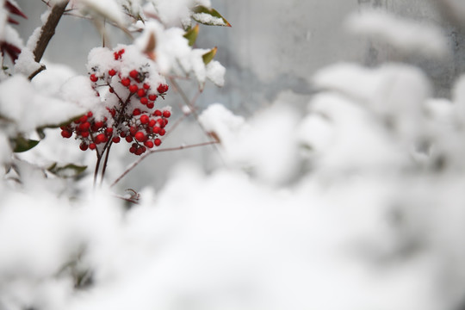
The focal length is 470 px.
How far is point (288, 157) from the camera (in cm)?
30.5
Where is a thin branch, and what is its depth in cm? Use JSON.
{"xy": [159, 151], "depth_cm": 46.9}
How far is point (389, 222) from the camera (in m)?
0.244
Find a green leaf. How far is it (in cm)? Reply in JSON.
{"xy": [208, 16], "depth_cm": 39.2}
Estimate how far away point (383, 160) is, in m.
0.252
